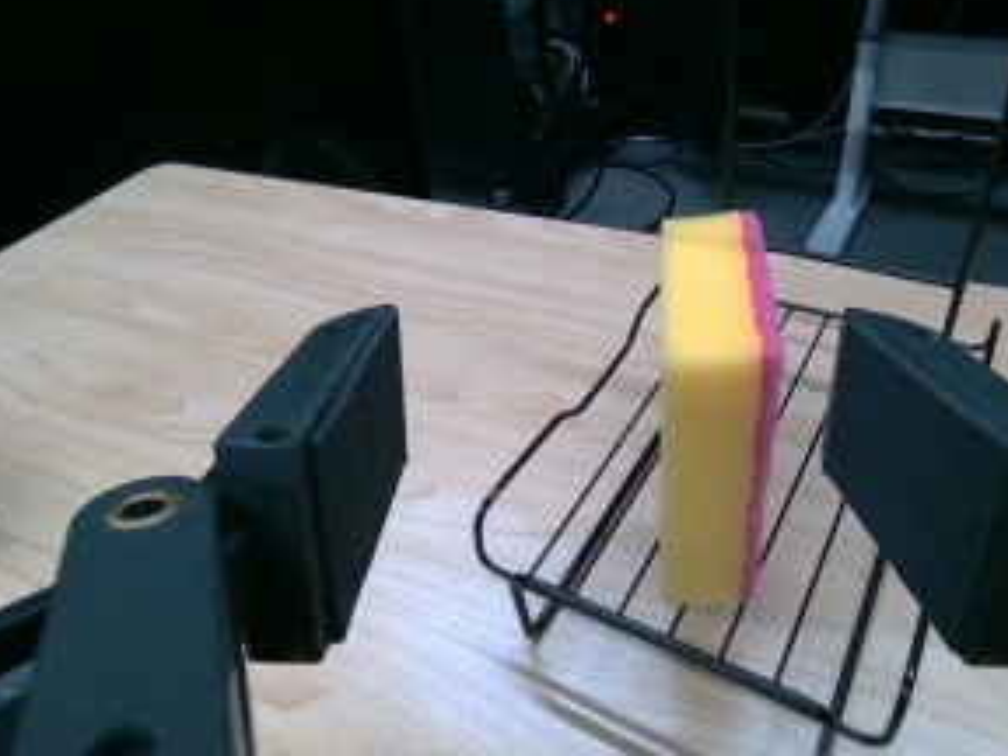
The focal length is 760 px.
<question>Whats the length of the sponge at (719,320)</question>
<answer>Around 12.3 centimetres</answer>
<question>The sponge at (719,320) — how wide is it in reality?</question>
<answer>Around 2.8 centimetres</answer>
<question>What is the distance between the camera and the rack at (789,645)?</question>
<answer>Around 25.0 centimetres</answer>
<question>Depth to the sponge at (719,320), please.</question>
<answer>Around 19.5 centimetres</answer>
